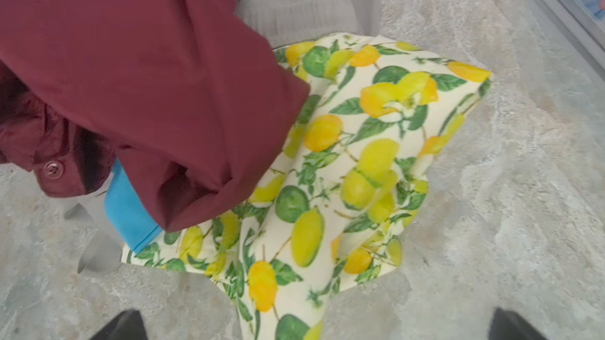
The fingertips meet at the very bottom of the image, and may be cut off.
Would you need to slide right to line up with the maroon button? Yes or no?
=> no
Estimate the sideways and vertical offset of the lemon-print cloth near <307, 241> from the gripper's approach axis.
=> left by 3 mm, down by 36 mm
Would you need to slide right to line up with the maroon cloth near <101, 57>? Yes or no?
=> no
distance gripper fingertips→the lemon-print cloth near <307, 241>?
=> 77 mm
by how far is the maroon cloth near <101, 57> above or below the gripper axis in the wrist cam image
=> up by 26 mm
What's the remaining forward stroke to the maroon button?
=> 141 mm
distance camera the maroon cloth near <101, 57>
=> 207 mm
